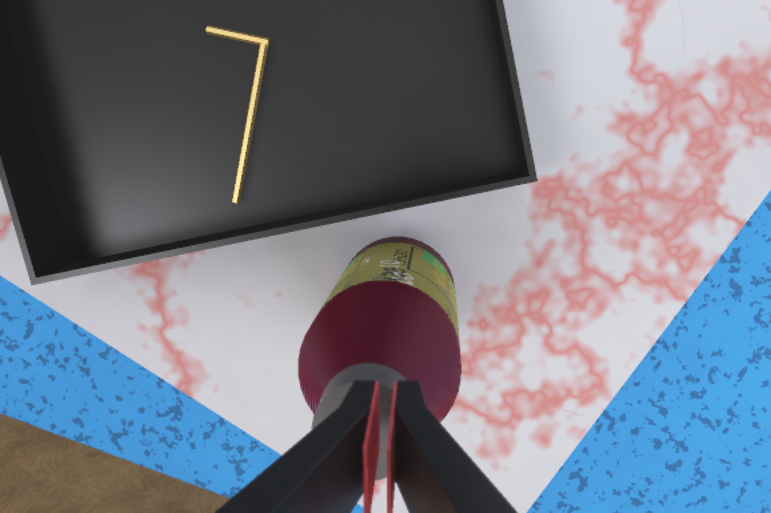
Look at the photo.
Prompt: tcp to the bottle along the approach axis, how far
(in cm) Round it.
Response: 3 centimetres

Prompt: What planar nudge makes the fingers point straight at the bottle? (in cm) Round it.
Response: 0 centimetres left and 1 centimetre up

Prompt: If the gripper moves 10 centimetres in the direction it points, is it still short of the hex key, or not?
Response: yes

Prompt: Which way, and how far, should the hand shift sideways to be centered on the hex key? (in cm) Round it.
Response: 7 centimetres left

Prompt: How far across, left or right, is the tray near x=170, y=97 from the jaws? (in cm) Round it.
Response: 11 centimetres left

Prompt: For point x=168, y=395, what's the left/right correction for the gripper? (in cm) Round it.
Response: 12 centimetres left

Prompt: vertical offset of the hex key from the tool axis in the end effector's frame? (in cm) Round it.
Response: 9 centimetres up

